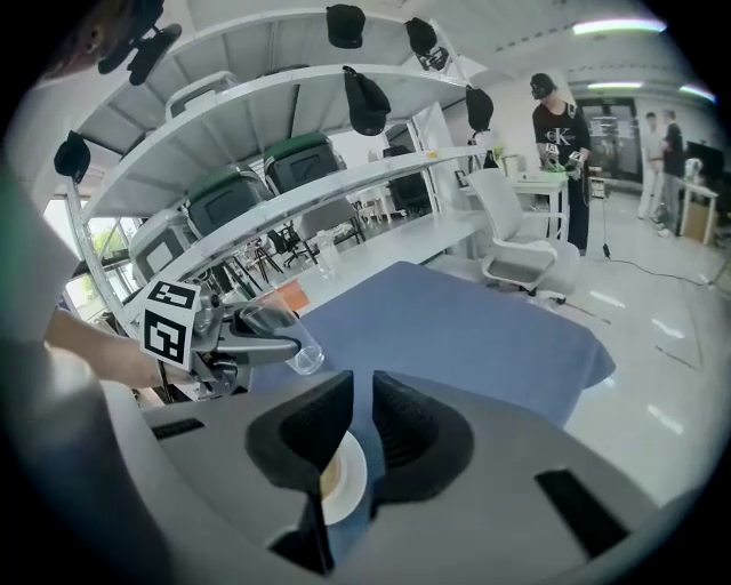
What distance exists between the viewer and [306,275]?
980 mm

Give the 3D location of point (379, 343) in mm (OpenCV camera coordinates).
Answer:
(27, 121, 363)

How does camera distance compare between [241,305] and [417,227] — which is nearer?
[241,305]

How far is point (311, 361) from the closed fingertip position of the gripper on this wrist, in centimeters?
16.5

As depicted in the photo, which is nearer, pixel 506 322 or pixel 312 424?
pixel 312 424

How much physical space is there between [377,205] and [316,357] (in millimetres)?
3897

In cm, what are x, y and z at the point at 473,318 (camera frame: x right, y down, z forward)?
(21.8, 6.2, 31.8)

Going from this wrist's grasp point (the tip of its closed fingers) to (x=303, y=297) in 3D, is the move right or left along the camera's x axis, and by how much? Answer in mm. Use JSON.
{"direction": "left", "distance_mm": 236}

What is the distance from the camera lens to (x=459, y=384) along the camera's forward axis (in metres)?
0.23

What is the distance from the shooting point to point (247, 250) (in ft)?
10.64

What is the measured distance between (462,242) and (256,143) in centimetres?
177.6

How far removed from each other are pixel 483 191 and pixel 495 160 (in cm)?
37.2

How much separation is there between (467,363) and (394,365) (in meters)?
0.13

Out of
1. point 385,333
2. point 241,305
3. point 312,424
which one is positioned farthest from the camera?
point 385,333

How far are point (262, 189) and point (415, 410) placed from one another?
761mm

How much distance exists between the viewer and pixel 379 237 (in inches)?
47.94

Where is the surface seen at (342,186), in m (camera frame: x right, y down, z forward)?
(-0.082, -0.331, 0.513)

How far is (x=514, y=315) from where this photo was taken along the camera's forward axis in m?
0.27

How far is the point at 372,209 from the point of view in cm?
383.8

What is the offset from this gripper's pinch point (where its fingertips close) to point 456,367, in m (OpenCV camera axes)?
(0.154, 0.078, 0.145)

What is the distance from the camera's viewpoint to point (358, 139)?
300.6 cm

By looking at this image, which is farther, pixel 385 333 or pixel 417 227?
pixel 417 227

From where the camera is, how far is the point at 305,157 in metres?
0.55

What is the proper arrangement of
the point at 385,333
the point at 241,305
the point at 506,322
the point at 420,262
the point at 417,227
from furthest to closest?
the point at 417,227 → the point at 420,262 → the point at 385,333 → the point at 506,322 → the point at 241,305

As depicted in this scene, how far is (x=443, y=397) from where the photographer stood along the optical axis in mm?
66

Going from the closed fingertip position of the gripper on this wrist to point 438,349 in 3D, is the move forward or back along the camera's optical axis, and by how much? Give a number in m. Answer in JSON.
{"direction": "forward", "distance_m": 0.188}

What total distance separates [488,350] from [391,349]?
182 millimetres
